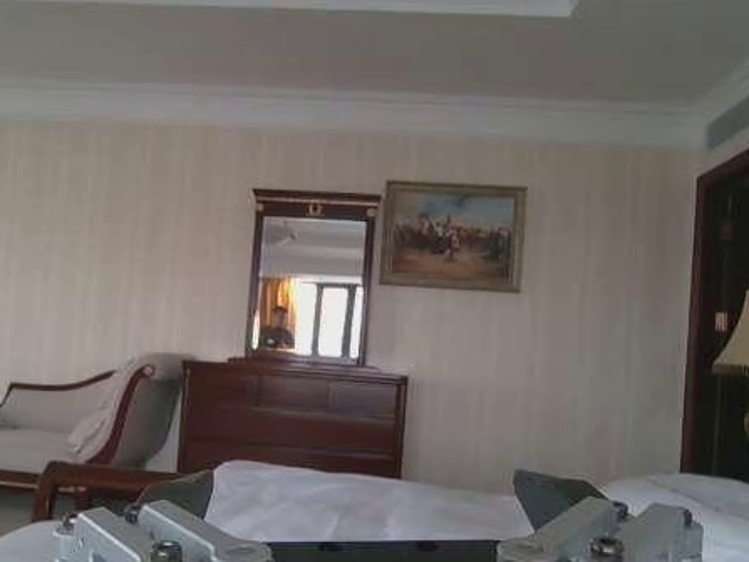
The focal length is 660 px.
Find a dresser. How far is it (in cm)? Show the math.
Location: (272, 411)
Endpoints: (181, 413), (404, 420)
Apparent span = √((404 - 181)² + (420 - 413)²) = 223 px
True span ≈ 109.9 cm
Distance from the camera = focal length · true span / apparent span = 660 · 109.9 / 223 = 325.3 cm
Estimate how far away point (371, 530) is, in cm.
123.3
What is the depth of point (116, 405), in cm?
304.6
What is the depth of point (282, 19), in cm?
290.8
